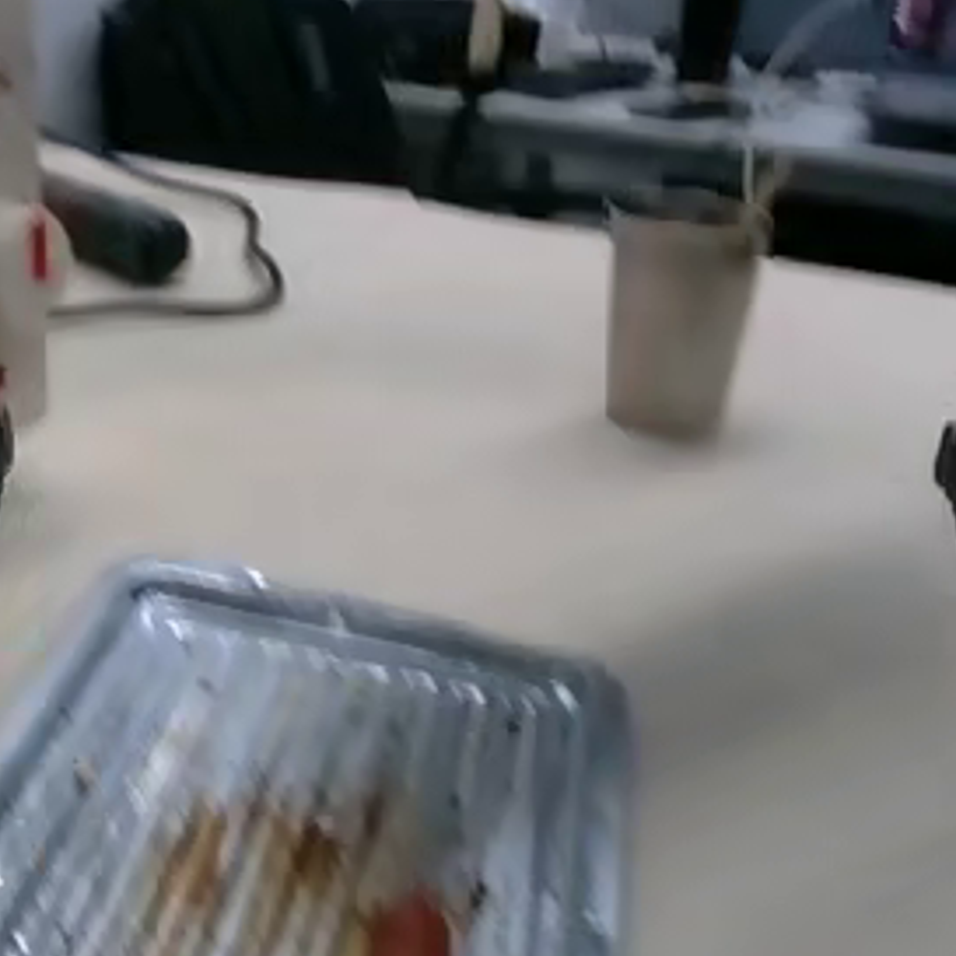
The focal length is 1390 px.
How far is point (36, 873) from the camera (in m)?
0.28
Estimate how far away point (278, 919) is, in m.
0.27
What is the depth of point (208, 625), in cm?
36.9
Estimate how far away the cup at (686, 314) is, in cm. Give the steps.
Physical size ≈ 5.2 cm
Edge pixels: (612, 313), (748, 316)
Size in the image = √((748 − 612)² + (316 − 313)²) = 136 px
Distance from the camera = focal length × physical size ÷ size in the image = 1390 × 5.2 ÷ 136 = 53.1 cm
